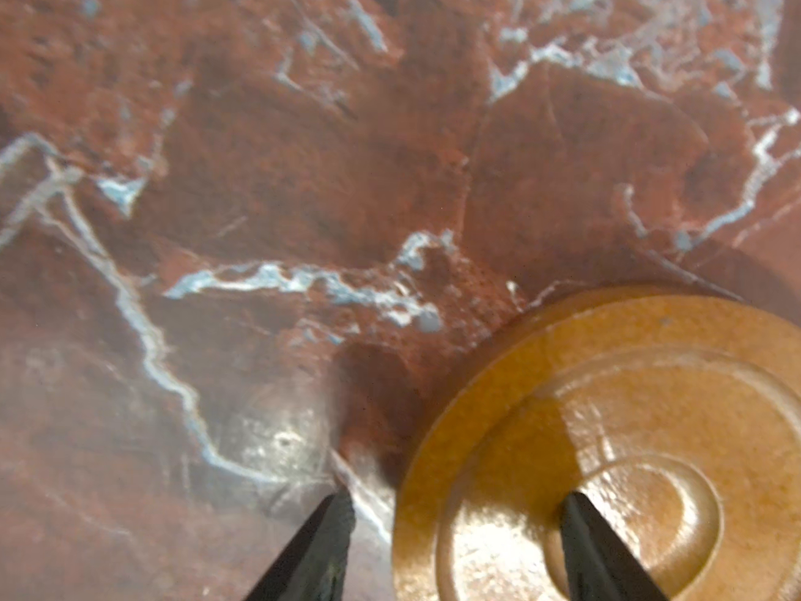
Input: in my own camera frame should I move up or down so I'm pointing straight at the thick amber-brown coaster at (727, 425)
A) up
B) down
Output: A
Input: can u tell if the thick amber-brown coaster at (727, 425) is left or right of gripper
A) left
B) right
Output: B
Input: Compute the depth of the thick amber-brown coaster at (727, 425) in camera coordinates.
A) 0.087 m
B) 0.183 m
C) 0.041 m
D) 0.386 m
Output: A
